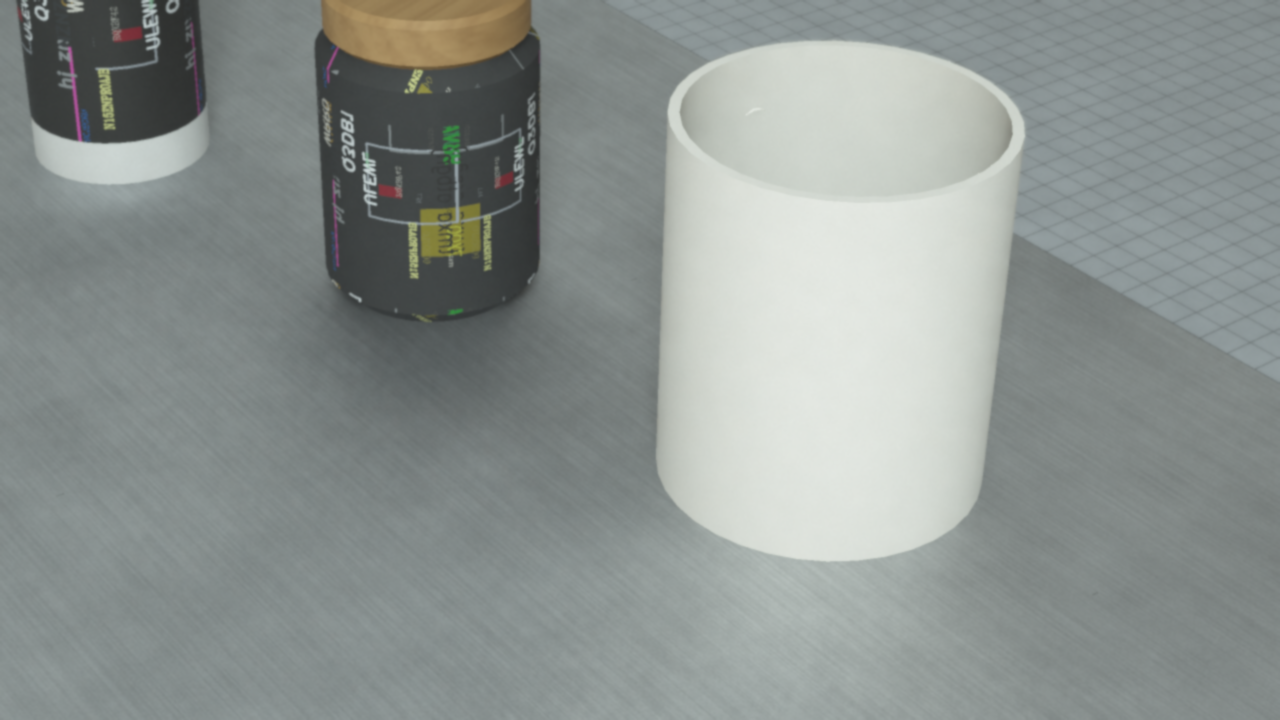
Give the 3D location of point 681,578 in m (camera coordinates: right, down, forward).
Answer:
(0.011, 0.056, 0.621)

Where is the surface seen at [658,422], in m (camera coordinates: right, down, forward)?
(0.005, 0.017, 0.655)

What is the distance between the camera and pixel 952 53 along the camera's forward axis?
7.807 ft

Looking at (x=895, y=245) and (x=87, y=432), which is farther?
(x=87, y=432)

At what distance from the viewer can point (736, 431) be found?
61.6 cm

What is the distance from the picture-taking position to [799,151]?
66.1 cm

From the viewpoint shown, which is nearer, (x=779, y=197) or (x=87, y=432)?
(x=779, y=197)

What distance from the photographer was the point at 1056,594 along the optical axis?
619 mm

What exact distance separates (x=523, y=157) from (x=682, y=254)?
0.11 m

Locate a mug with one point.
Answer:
(832, 296)

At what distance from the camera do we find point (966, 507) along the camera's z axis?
25.39 inches

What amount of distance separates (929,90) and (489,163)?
133 mm

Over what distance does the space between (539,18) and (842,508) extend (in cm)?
34.6

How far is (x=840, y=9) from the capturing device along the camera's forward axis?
246.2 cm

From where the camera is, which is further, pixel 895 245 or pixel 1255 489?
pixel 1255 489

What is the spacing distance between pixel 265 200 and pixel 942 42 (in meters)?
1.69

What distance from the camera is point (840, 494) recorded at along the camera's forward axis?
24.29 inches

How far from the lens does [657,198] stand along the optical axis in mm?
792
